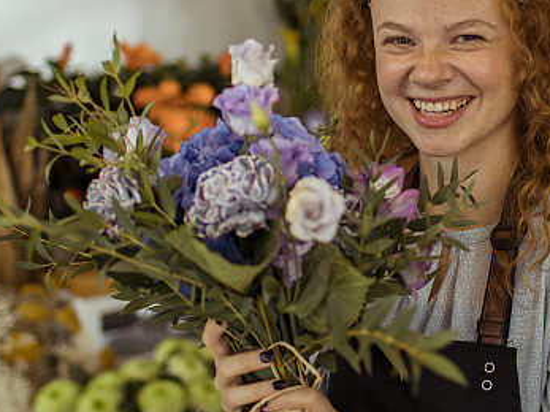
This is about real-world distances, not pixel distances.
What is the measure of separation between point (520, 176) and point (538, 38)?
7.3 inches

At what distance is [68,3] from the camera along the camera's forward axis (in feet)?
8.52

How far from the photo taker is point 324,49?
5.46ft

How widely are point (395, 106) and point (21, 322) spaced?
4.34ft

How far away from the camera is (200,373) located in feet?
7.32

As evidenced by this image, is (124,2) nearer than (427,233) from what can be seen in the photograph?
No

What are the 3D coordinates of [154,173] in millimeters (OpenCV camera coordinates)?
(-117, -33, 1047)

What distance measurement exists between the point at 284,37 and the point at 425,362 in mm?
1875

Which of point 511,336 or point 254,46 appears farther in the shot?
point 511,336

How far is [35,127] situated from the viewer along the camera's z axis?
234 centimetres

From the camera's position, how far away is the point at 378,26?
1327 millimetres

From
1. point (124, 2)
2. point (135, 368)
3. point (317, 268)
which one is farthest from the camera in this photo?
point (124, 2)

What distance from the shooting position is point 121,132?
1.06 meters

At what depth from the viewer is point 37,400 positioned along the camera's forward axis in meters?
2.22

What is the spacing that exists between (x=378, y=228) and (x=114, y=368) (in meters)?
1.49

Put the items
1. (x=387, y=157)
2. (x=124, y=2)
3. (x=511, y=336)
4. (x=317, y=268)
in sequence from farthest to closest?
(x=124, y=2) → (x=387, y=157) → (x=511, y=336) → (x=317, y=268)

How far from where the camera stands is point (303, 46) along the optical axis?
8.66ft

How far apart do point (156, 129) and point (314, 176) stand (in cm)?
18

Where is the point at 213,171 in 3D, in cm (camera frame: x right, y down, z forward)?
(-6, -3, 97)

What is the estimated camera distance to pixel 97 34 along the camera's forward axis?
104 inches

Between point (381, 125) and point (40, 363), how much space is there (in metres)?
1.14

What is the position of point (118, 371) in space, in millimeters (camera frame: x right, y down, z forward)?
(-326, 347, 2288)

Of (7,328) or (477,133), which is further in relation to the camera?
(7,328)
